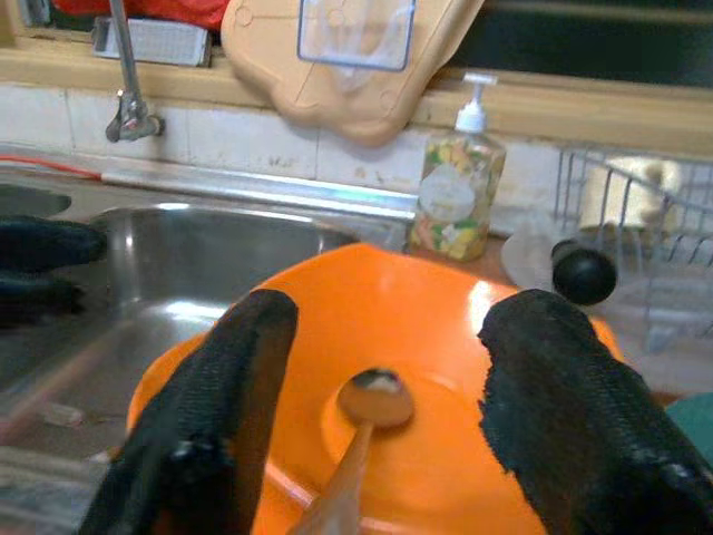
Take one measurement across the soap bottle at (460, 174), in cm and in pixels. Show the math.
True size ≈ 17.8 cm
Edges: (446, 255), (479, 74)
Size in the image = √((479 − 446)² + (255 − 74)²) = 184 px
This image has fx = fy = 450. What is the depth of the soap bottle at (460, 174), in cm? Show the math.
Distance from the camera = focal length × true size ÷ size in the image = 450 × 17.8 ÷ 184 = 43.5 cm
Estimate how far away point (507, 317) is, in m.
0.09
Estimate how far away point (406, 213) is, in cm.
56.0
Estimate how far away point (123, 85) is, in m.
0.62
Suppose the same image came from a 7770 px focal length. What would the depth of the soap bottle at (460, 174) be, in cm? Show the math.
Distance from the camera = focal length × true size ÷ size in the image = 7770 × 17.8 ÷ 184 = 751.7 cm
